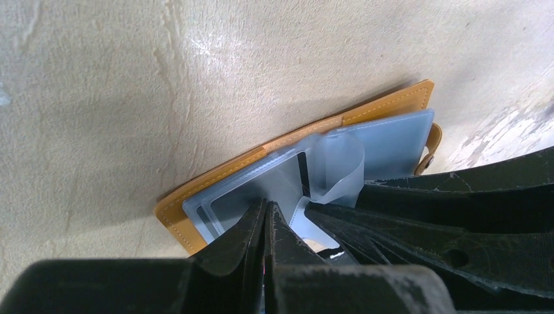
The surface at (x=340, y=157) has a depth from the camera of fifteen centimetres.
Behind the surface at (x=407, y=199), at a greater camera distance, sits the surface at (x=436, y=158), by eleven centimetres.
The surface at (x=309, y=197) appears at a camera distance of seventeen centimetres.
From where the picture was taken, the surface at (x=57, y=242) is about eleven centimetres away.
